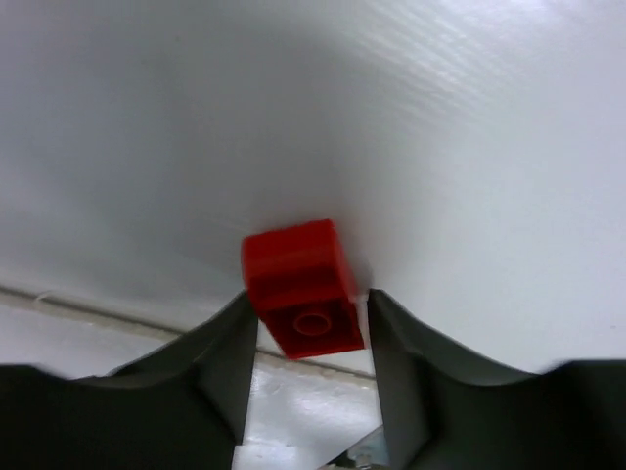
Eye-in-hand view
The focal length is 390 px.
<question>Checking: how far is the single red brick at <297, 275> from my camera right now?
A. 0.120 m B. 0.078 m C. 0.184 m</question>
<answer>A. 0.120 m</answer>
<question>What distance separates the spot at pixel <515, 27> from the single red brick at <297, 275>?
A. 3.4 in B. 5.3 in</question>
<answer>A. 3.4 in</answer>
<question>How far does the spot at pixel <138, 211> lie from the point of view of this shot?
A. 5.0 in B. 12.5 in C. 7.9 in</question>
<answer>A. 5.0 in</answer>
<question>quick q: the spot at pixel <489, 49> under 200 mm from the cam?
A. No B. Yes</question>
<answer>B. Yes</answer>
